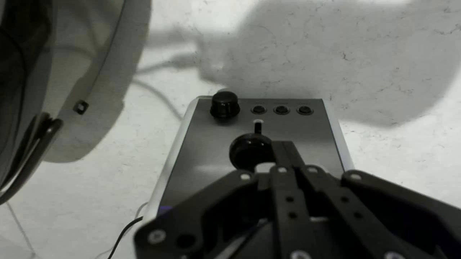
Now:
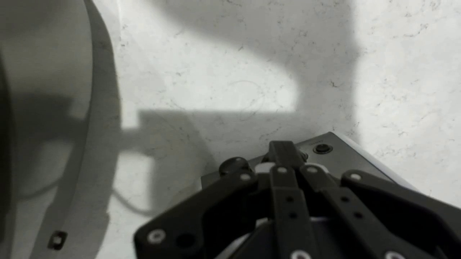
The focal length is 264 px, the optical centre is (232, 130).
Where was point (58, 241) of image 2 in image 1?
[81, 108]
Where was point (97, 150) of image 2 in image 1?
[124, 47]
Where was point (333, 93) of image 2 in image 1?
[341, 65]
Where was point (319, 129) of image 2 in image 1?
[317, 94]
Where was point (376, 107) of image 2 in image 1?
[378, 91]
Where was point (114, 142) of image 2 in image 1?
[139, 46]
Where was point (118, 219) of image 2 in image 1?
[130, 109]
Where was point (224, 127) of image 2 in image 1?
[233, 63]
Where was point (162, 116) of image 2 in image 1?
[183, 36]
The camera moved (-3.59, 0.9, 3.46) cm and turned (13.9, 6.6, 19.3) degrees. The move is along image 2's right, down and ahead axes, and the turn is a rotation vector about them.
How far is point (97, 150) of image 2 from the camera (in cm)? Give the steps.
In image 1: (124, 47)
Lens distortion: small
Without the rotation = (124, 47) rotated by (-13.9, -6.6, -19.3) degrees = (79, 156)
Shift in x = 79 - 97 = -18 px
Pixels from centre = 79 - 232 = -153 px
Depth = (focal length × move right - pixels from centre × move ahead) / shift = (264 × (-3.59) - (-153) × 3.46) / (-18) = (-947.76 - (-529.38)) / (-18) = -418.38 / (-18) = 23.2 cm
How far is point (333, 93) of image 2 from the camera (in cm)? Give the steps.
In image 1: (341, 65)
Lens distortion: small
Without the rotation = (341, 65) rotated by (-13.9, -6.6, -19.3) degrees = (289, 106)
Shift in x = 289 - 333 = -44 px
Pixels from centre = 289 - 232 = 57 px
Depth = (focal length × move right - pixels from centre × move ahead) / shift = (264 × (-3.59) - 57 × 3.46) / (-44) = (-947.76 - 197.22) / (-44) = -1144.98 / (-44) = 26.0 cm
